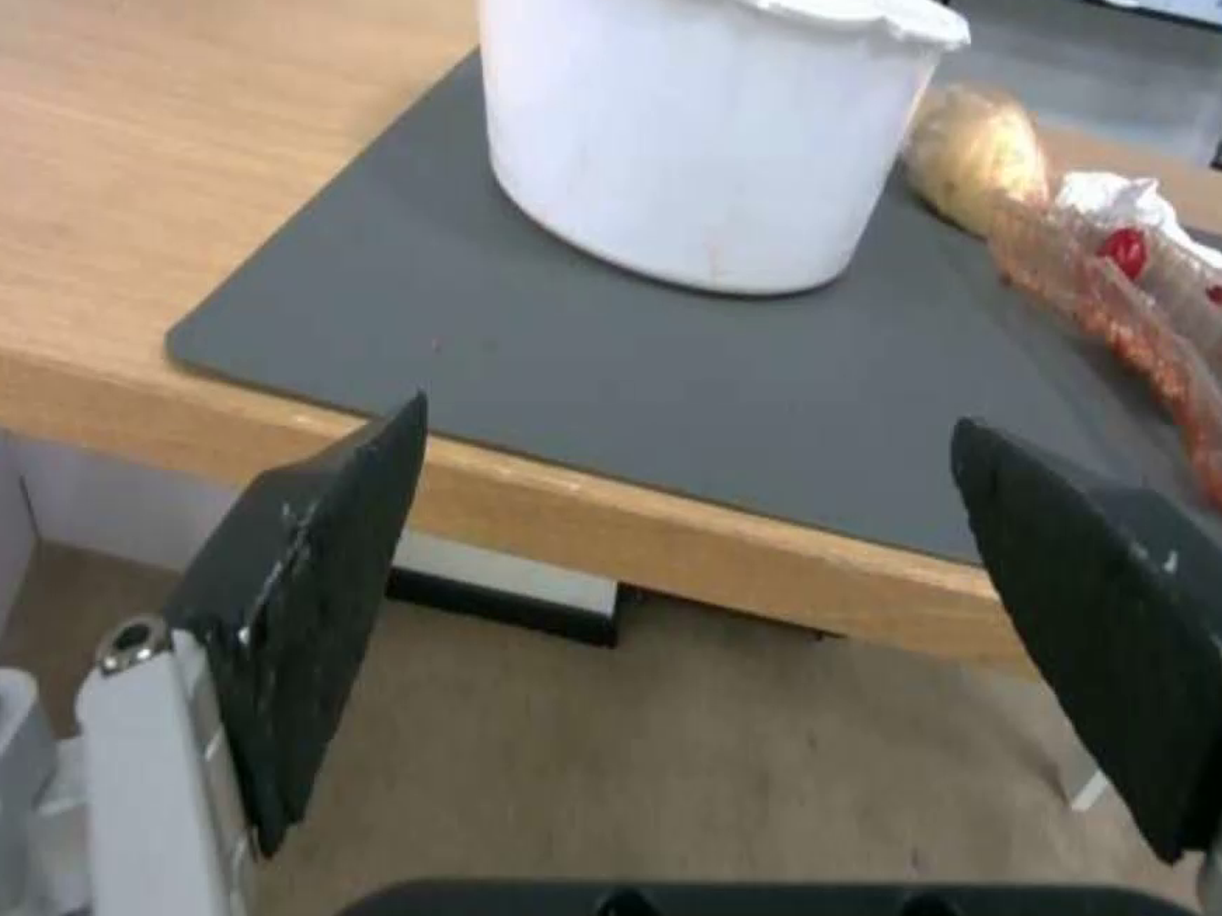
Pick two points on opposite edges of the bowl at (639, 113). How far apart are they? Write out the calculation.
Actual span ≈ 18.5 cm
Endpoints: (486, 113), (912, 113)
Span in the image = 912 − 486 = 426 px
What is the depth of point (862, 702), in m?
1.23
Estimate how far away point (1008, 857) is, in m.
1.08
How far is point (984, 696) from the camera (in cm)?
129.8
